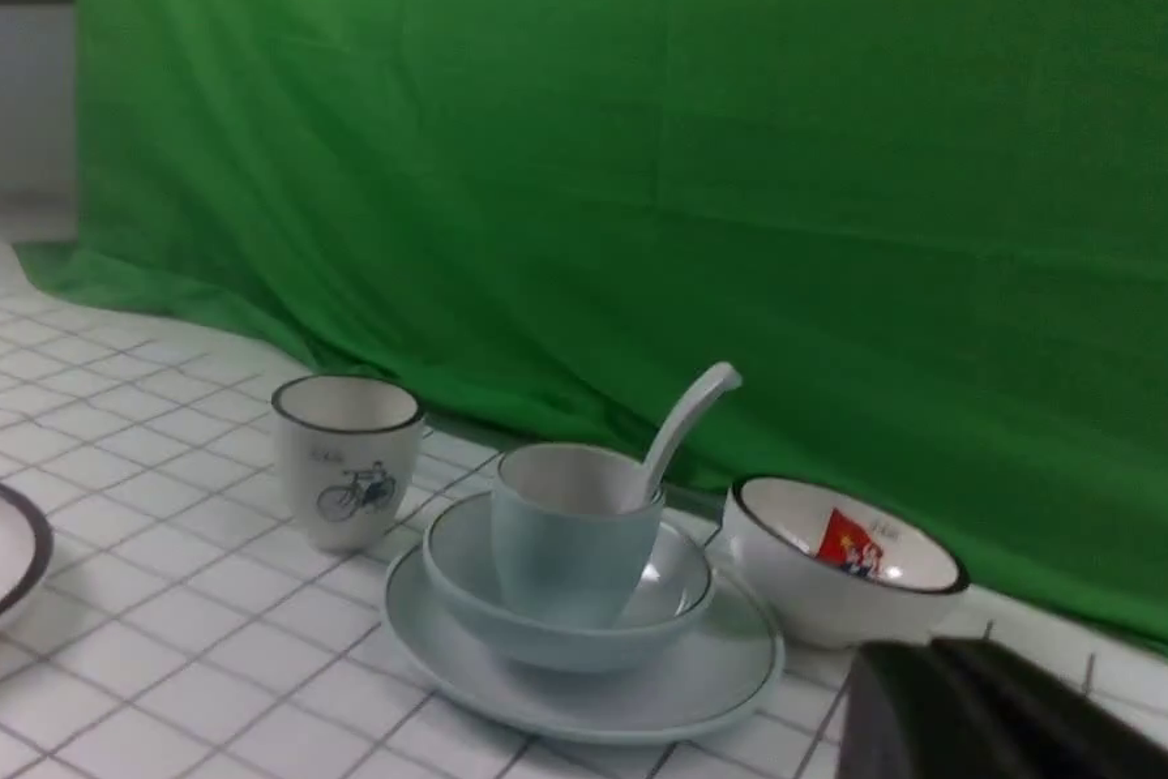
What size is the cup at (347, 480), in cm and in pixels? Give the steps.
Actual size: about 9.2 cm
Endpoints: (347, 376), (347, 551)
Apparent size = 551 - 376 = 175 px
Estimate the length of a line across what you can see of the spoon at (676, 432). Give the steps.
Actual size: about 6.4 cm
Endpoints: (640, 480), (730, 365)
Apparent size = sqrt((730 - 640)^2 + (480 - 365)^2) = 146 px
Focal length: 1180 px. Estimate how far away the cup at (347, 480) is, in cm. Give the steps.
Depth = focal length * actual size / apparent size = 1180 * 9.2 / 175 = 62.0 cm
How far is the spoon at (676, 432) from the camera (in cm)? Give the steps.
Depth = focal length * actual size / apparent size = 1180 * 6.4 / 146 = 51.7 cm
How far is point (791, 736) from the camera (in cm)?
50.4
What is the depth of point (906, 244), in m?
0.611
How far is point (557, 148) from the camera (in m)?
0.700
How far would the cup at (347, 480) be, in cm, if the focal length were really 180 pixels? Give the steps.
Depth = focal length * actual size / apparent size = 180 * 9.2 / 175 = 9.5 cm
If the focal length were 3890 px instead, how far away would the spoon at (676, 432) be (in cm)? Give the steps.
Depth = focal length * actual size / apparent size = 3890 * 6.4 / 146 = 170.5 cm
